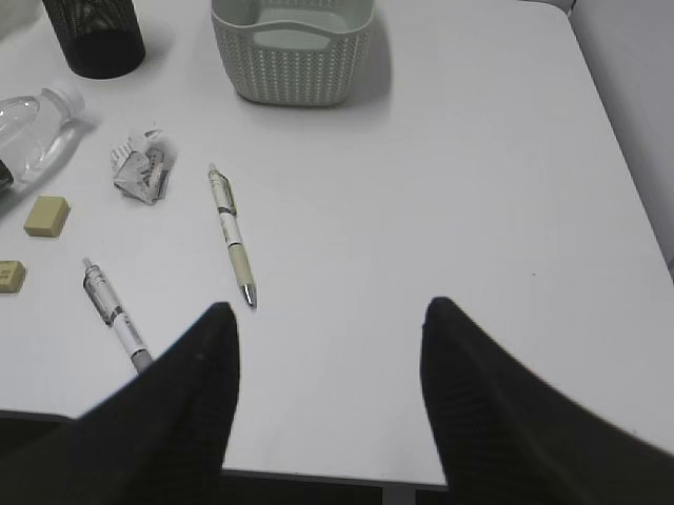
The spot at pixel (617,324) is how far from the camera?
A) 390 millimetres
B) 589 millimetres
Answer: A
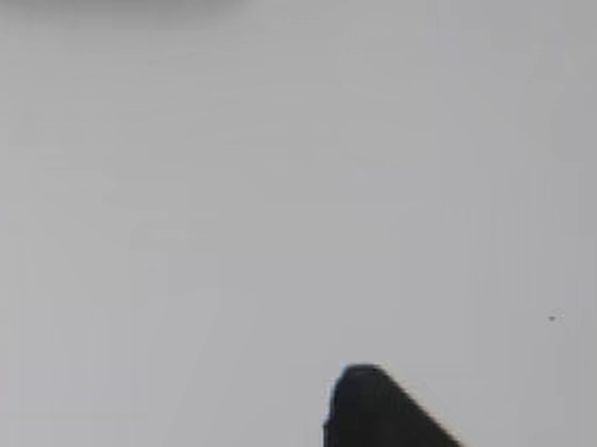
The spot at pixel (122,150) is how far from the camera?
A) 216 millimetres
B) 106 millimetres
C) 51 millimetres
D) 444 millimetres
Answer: D
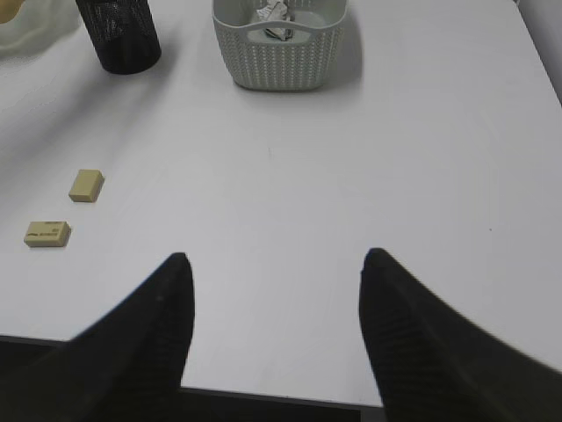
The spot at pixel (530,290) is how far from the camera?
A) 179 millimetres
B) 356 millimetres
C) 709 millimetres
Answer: B
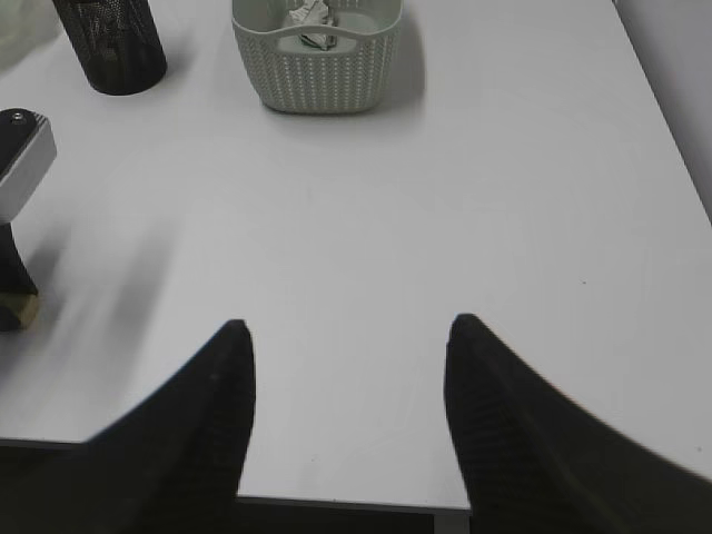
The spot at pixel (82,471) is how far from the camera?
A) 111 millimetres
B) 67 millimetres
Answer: B
